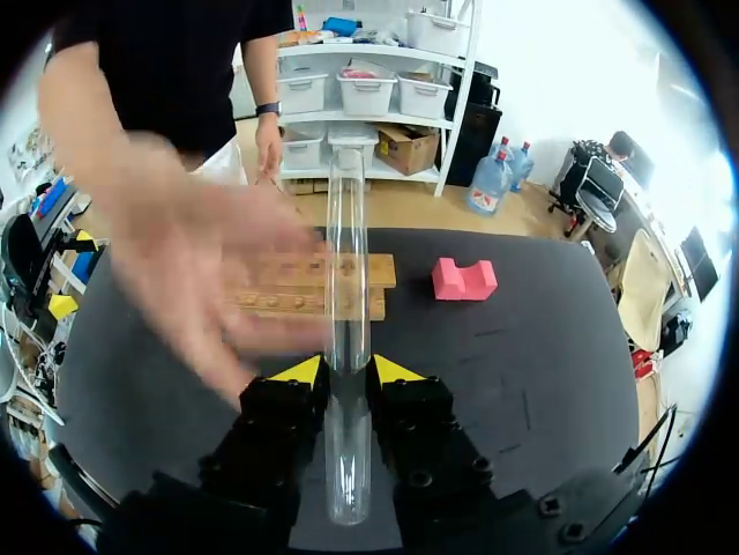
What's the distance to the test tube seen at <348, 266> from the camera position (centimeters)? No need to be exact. 11 cm
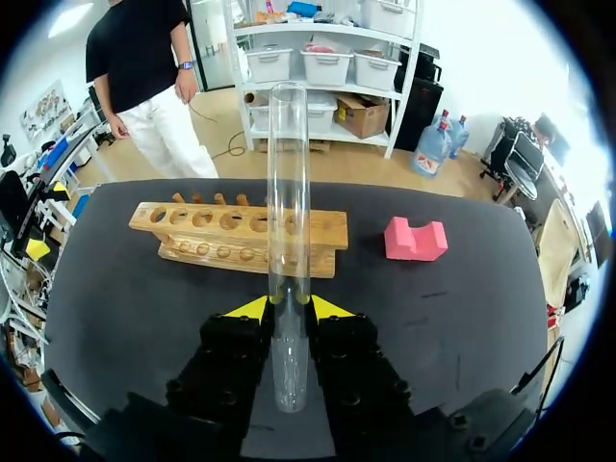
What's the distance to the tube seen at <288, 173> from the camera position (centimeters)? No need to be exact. 10 cm
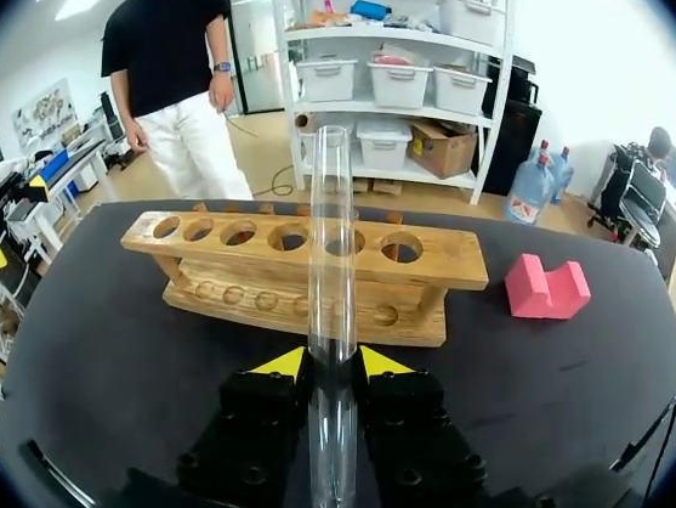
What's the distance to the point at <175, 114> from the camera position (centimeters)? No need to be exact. 67 cm
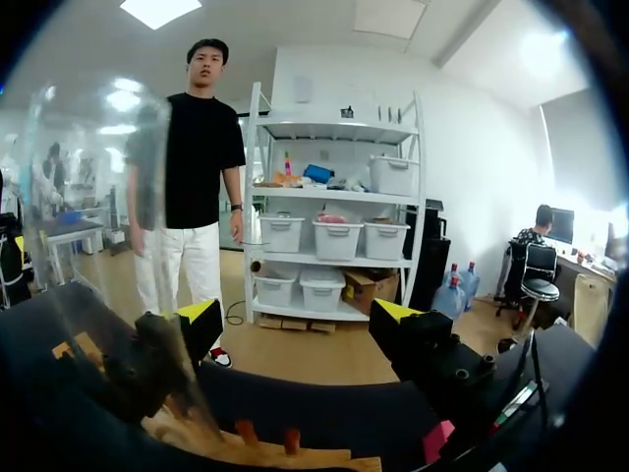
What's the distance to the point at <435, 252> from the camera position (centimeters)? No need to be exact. 136 cm
